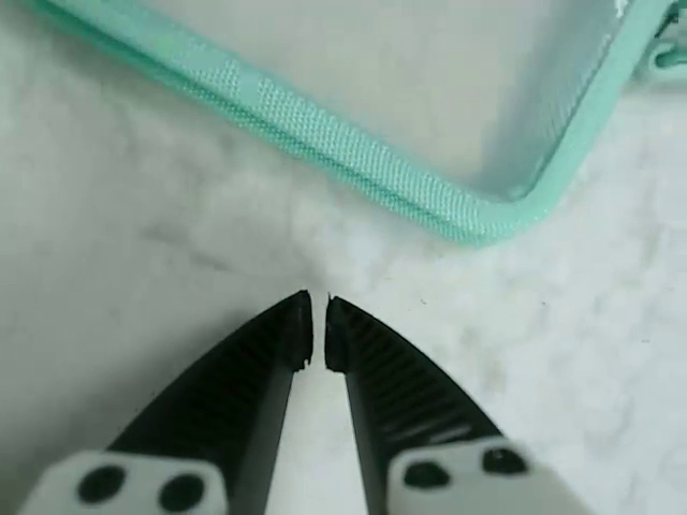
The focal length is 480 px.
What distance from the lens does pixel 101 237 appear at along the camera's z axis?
0.139 m

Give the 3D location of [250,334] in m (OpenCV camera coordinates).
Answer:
(-0.025, 0.018, 0.116)

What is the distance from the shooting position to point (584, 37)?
159mm

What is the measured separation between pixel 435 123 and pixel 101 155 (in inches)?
3.94

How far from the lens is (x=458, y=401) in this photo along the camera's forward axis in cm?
9.8

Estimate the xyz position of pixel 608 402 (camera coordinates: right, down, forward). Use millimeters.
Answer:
(76, 43, 146)

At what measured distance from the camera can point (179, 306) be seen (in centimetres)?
13.9

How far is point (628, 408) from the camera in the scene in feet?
0.480

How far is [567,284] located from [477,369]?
39 millimetres

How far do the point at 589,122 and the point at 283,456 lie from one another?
5.37 inches

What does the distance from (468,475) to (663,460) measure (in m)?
0.104

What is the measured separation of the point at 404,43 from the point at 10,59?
4.66 inches

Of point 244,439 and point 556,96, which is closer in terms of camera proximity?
point 244,439

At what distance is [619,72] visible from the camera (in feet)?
0.511

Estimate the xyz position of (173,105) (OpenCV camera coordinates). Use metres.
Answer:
(-0.054, -0.046, 0.145)

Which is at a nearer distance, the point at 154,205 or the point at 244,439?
the point at 244,439

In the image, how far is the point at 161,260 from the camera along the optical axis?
140mm

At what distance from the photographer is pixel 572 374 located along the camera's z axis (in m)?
0.146

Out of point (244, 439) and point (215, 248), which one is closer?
point (244, 439)

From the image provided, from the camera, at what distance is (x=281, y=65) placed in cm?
14.9

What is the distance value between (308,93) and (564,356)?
0.111 meters
